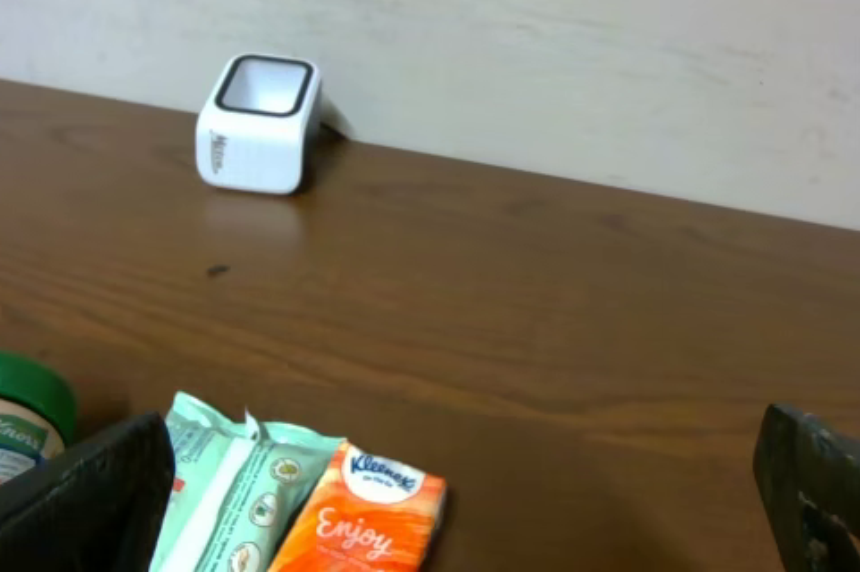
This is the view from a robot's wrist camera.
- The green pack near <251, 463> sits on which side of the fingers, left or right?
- Pretty sure it's left.
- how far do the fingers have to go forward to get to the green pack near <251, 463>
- Around 11 centimetres to go.
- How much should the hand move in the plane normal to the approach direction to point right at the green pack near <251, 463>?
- The gripper should go 8 centimetres to the left and 11 centimetres down.
